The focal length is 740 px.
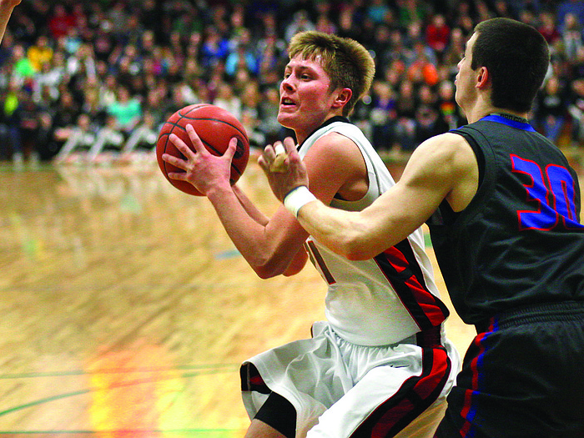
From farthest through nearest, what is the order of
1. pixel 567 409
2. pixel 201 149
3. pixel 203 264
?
1. pixel 203 264
2. pixel 201 149
3. pixel 567 409

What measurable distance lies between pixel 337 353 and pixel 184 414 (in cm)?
131

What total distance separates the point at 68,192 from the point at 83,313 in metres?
6.88

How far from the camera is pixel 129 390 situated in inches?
154

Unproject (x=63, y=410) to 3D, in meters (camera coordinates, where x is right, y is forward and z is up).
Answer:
(-1.14, 3.67, -0.96)

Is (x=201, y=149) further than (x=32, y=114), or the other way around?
(x=32, y=114)

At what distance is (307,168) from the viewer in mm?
2348

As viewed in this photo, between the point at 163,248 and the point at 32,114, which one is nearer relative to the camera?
the point at 163,248

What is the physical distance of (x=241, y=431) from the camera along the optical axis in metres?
3.36

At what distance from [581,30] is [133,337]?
48.7ft

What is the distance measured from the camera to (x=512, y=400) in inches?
73.9

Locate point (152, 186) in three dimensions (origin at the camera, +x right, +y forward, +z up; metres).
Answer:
(-2.37, 12.47, 0.55)

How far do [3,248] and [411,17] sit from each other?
1336 centimetres

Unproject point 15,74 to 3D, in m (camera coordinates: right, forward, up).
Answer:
(-6.73, 17.88, 3.51)

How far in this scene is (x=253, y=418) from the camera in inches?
102

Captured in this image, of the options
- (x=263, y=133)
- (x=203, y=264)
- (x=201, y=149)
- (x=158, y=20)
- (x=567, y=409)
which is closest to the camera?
(x=567, y=409)

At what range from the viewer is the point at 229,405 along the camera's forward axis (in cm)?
366

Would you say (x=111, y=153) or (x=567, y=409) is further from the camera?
(x=111, y=153)

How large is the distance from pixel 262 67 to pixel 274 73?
1.72 feet

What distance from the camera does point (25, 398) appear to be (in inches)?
152

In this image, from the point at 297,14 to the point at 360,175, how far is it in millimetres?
16735

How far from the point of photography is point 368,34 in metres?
17.2

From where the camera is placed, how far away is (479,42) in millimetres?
2063
